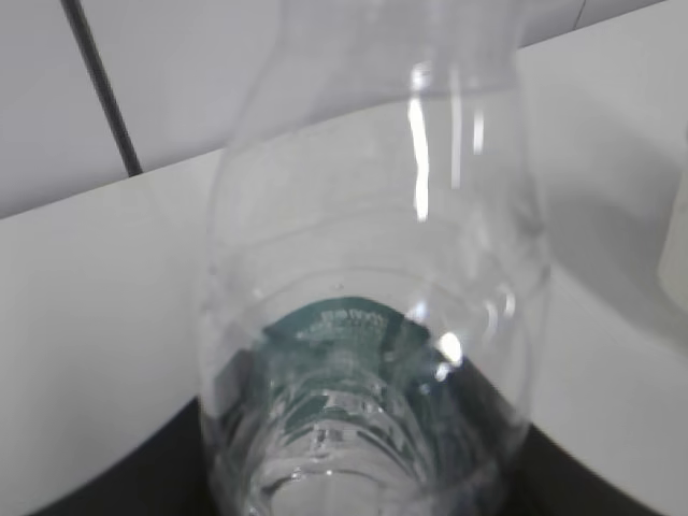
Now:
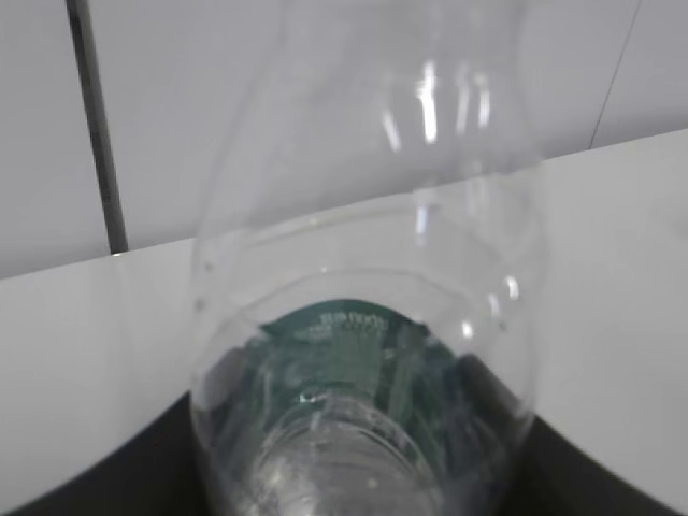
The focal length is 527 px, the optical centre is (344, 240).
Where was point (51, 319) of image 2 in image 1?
[107, 249]
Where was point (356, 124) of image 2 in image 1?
[340, 45]
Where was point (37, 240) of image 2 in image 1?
[81, 177]
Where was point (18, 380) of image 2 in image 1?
[95, 300]
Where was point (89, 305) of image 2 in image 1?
[132, 236]
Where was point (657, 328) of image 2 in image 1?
[574, 241]
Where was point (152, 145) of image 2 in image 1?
[159, 94]
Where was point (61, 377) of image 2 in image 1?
[124, 297]
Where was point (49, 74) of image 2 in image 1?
[66, 54]
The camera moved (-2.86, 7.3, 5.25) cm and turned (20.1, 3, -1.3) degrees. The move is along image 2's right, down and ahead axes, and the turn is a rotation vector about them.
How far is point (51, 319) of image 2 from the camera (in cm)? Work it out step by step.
In image 1: (107, 249)
Lens distortion: small
With the camera's turn undone = (107, 249) rotated by (-20.1, -3, 1.3) degrees = (52, 440)
Disparity in y = 440 - 319 = 121 px
Pixels from centre = 440 - 240 = 200 px
Depth = (focal length * move down - pixels from centre * move ahead) / disparity = (527 * 7.3 - 200 * 5.25) / 121 = (3847.1 - 1050) / 121 = 2797.1 / 121 = 23.1 cm
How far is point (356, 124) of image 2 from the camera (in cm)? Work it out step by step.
In image 1: (340, 45)
Lens distortion: small
With the camera's turn undone = (340, 45) rotated by (-20.1, -3, 1.3) degrees = (315, 238)
Disparity in y = 238 - 124 = 114 px
Pixels from centre = 238 - 240 = -2 px
Depth = (focal length * move down - pixels from centre * move ahead) / disparity = (527 * 7.3 - (-2) * 5.25) / 114 = (3847.1 - (-10.5)) / 114 = 3857.6 / 114 = 33.8 cm
